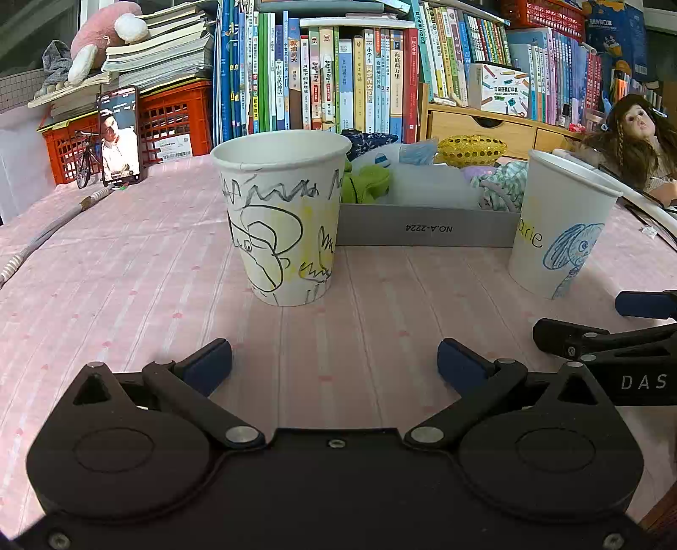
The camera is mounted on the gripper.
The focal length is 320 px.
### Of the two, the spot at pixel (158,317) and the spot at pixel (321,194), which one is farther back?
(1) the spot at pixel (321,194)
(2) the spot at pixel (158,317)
(2) the spot at pixel (158,317)

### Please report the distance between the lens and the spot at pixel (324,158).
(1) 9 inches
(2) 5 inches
(2) 5 inches

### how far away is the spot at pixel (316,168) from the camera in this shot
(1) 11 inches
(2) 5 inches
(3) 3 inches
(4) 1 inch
(2) 5 inches

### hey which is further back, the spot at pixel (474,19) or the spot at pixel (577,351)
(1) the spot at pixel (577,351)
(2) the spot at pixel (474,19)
(2) the spot at pixel (474,19)

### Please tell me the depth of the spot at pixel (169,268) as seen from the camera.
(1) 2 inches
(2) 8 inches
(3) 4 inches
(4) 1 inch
(2) 8 inches

